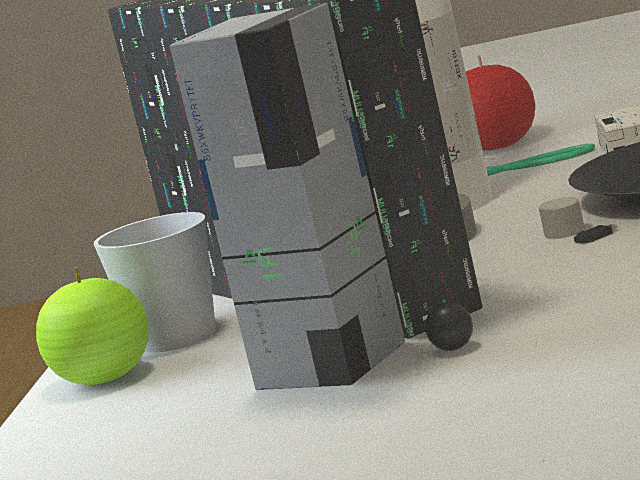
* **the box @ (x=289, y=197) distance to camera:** 114.8 centimetres
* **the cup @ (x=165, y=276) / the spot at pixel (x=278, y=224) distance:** 18.0 centimetres
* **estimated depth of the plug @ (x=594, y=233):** 135.5 centimetres
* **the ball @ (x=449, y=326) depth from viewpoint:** 117.4 centimetres
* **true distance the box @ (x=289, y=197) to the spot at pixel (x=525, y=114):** 58.7 centimetres
